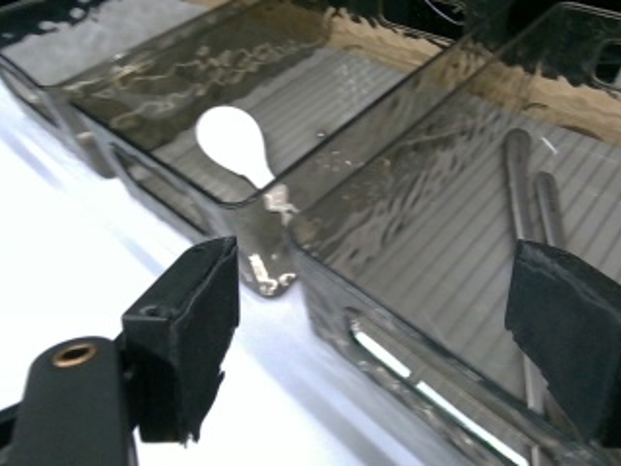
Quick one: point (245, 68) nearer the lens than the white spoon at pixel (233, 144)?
no
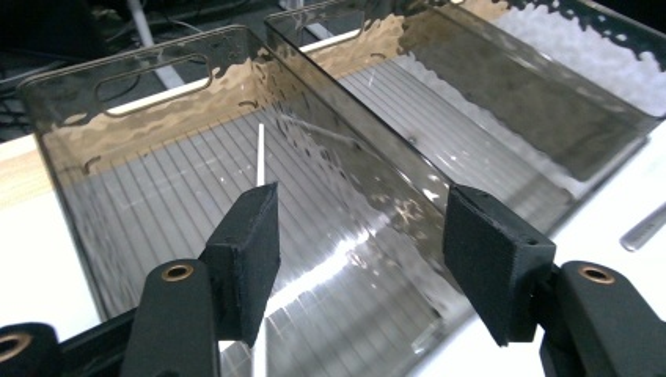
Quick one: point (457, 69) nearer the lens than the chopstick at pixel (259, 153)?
no
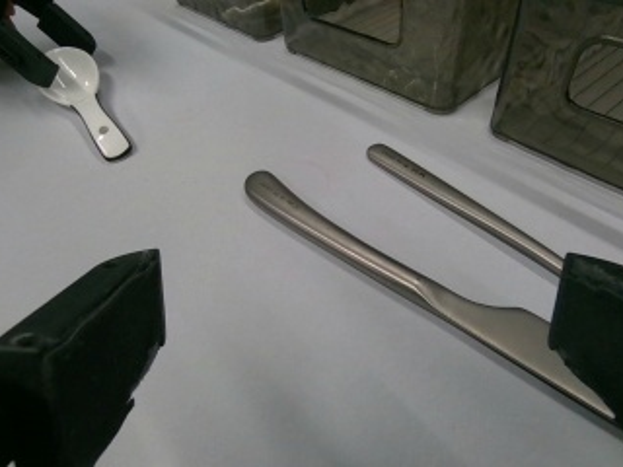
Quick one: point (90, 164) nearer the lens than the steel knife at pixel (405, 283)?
no
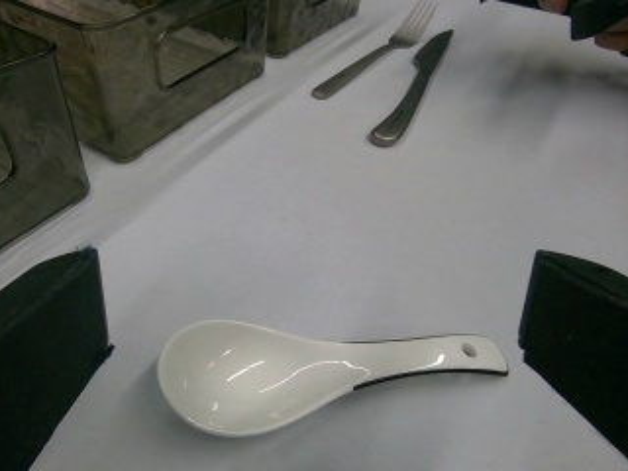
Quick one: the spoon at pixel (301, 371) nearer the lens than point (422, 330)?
yes
